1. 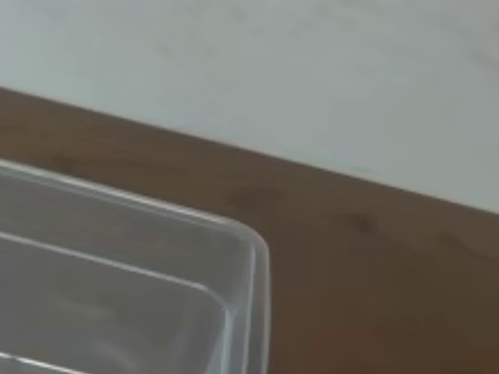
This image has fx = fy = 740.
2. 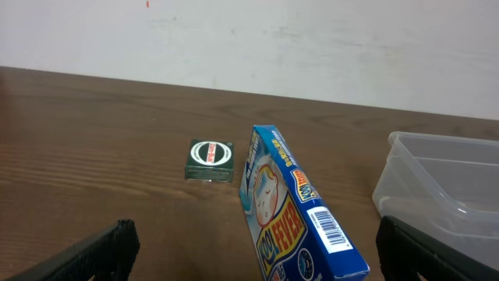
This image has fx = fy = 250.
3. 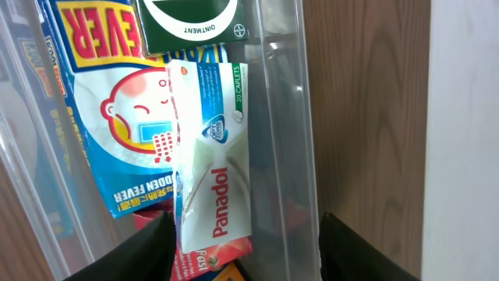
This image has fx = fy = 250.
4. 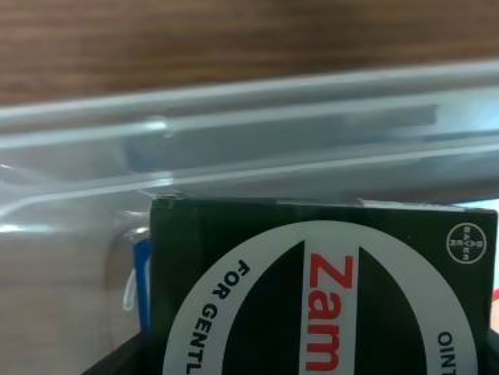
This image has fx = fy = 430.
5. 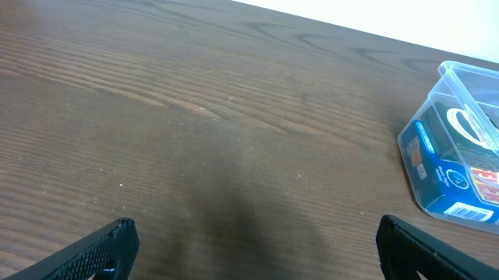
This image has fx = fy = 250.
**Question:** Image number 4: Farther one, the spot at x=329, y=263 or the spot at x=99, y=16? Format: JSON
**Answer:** {"result": "spot at x=99, y=16"}

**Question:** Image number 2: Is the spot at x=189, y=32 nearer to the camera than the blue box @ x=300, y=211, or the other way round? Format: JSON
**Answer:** {"result": "blue box @ x=300, y=211"}

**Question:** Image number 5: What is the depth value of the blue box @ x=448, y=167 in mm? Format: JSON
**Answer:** {"result_mm": 236}

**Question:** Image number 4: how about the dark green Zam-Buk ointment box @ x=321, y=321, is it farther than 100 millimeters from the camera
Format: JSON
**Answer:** {"result": false}

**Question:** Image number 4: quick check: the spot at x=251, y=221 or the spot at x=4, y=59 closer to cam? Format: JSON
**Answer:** {"result": "spot at x=251, y=221"}

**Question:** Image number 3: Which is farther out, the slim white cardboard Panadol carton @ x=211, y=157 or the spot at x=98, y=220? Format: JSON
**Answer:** {"result": "spot at x=98, y=220"}

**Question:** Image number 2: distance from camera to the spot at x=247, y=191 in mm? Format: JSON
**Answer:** {"result_mm": 294}

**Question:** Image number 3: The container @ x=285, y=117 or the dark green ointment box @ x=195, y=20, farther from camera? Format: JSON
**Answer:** {"result": "container"}

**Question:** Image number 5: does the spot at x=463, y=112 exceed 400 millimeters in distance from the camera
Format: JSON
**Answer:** {"result": false}

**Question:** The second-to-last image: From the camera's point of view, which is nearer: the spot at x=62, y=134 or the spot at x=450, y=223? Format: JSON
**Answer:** {"result": "spot at x=450, y=223"}

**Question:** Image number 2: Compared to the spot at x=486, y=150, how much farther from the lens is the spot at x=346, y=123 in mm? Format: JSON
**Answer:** {"result_mm": 212}

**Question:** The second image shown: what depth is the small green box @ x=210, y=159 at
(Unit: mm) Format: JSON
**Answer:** {"result_mm": 340}

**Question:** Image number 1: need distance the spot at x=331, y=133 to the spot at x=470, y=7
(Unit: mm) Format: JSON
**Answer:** {"result_mm": 141}

